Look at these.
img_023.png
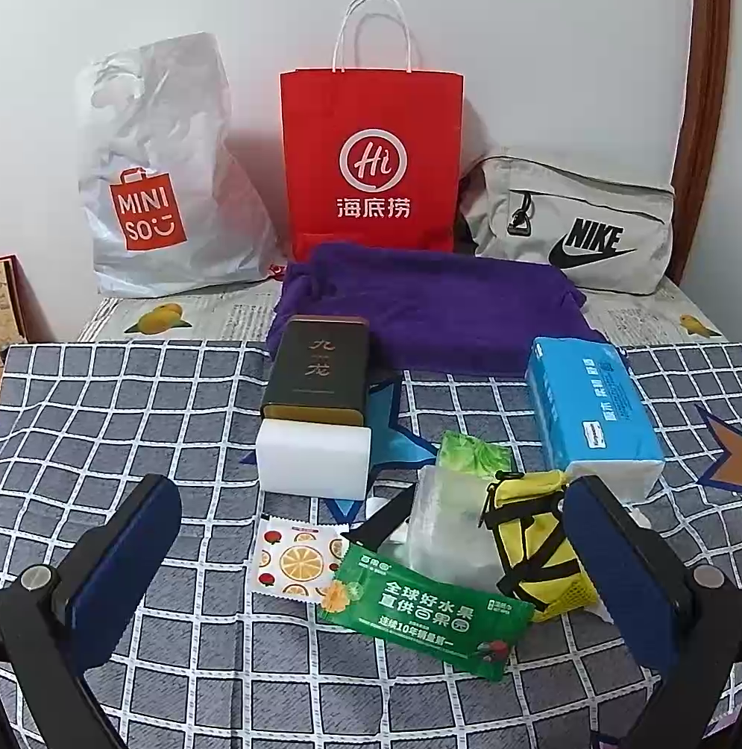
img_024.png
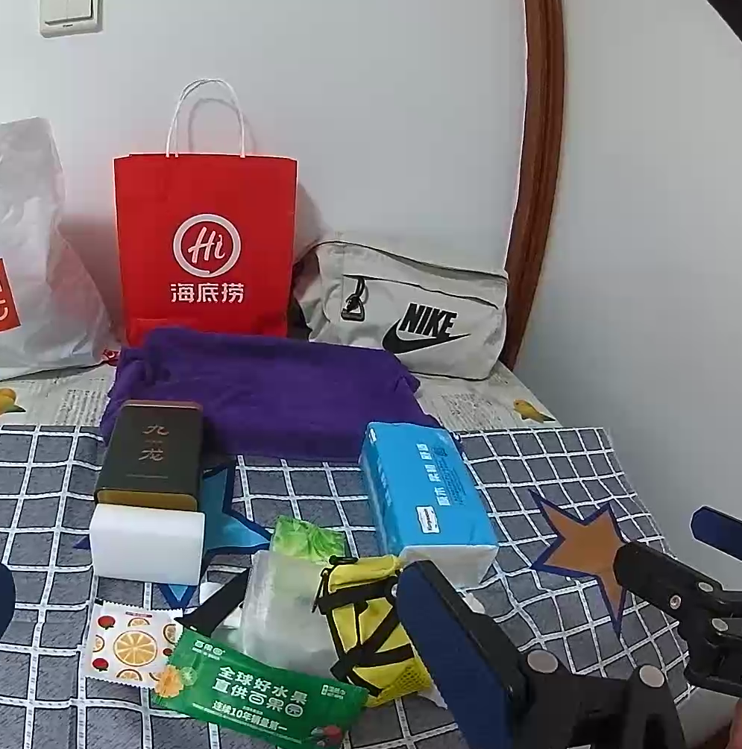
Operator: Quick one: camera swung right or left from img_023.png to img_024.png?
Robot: Right.
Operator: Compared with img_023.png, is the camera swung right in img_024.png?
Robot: Yes.
